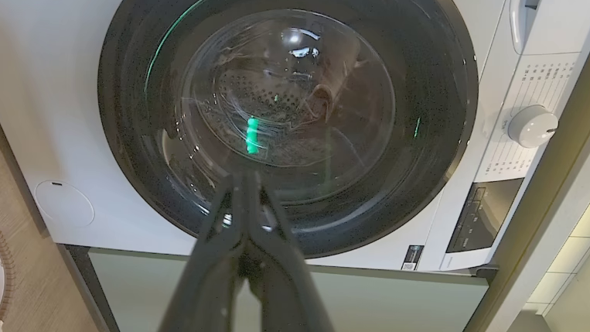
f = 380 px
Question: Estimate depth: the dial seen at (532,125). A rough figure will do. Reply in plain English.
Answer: Looks like 49 cm.

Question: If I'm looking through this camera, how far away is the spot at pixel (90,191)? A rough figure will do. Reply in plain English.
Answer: The spot at pixel (90,191) sits about 61 cm away.

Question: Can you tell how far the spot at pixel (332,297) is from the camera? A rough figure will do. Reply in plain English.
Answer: 77 cm, roughly.

